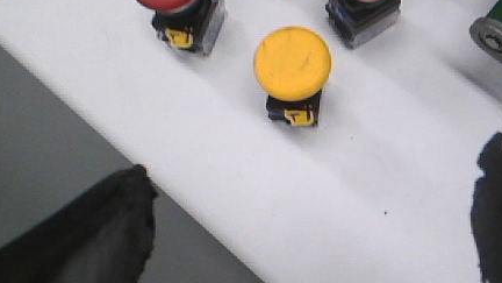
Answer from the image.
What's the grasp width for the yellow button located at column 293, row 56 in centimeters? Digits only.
3.7

